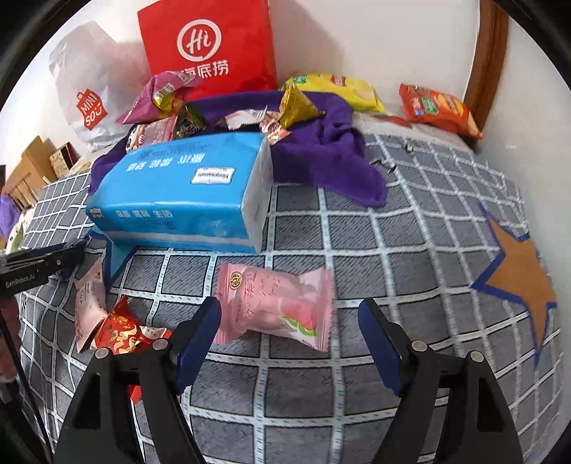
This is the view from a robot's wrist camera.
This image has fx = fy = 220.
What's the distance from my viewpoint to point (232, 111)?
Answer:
31.5 cm
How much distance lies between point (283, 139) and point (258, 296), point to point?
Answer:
16.9 cm
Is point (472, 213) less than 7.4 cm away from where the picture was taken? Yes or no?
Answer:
no
